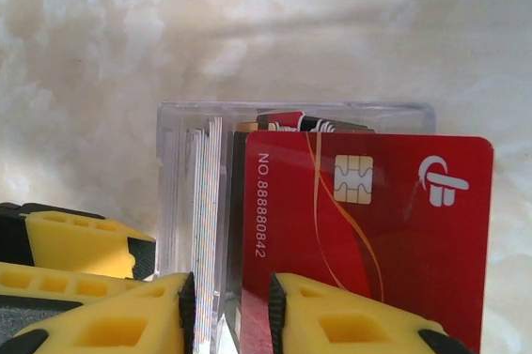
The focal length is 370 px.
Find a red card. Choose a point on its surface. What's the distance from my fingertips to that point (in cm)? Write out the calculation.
Where the fingertips would meet: at (233, 291), depth ≈ 9.3 cm
Red card: at (374, 215), depth ≈ 8.9 cm
Ahead = object depth - fingertip depth = 8.9 - 9.3 = -0.4 cm
Right of the fingertips ≈ 3.4 cm
Down from the fingertips ≈ -2.0 cm
Straight-line distance = √(ahead² + right² + down²) = √((-0.4)² + 3.4² + (-2.0)²) = 4.0 cm
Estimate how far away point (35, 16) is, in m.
0.242
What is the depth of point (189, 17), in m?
0.197
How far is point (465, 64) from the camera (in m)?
0.148
